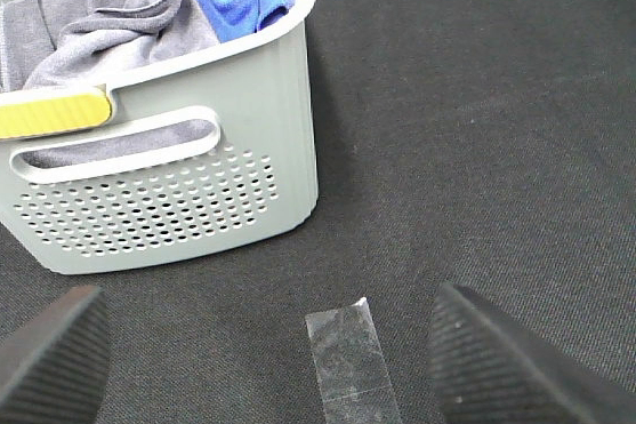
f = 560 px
Would the slate-grey terry towel at (96,24) sit on the left once the photo is rotated through 180 degrees?
no

For the shortest reach from an image edge to the grey perforated plastic basket at (129,214), should the arm enter from the right or left edge?
left

